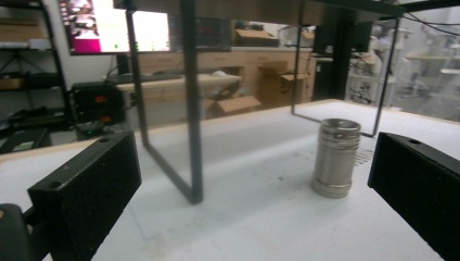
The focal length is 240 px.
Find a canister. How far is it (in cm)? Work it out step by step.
Position in the image: (336, 158)
Edge pixels: (331, 197), (340, 119)
Apparent size = sqrt((340 - 331)**2 + (197 - 119)**2) = 79 px
Physical size ~ 8.4 cm
Depth = focal length * physical size / apparent size = 240 * 8.4 / 79 = 25.5 cm
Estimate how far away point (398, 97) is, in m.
3.548
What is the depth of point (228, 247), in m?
0.191
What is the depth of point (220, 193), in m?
0.263
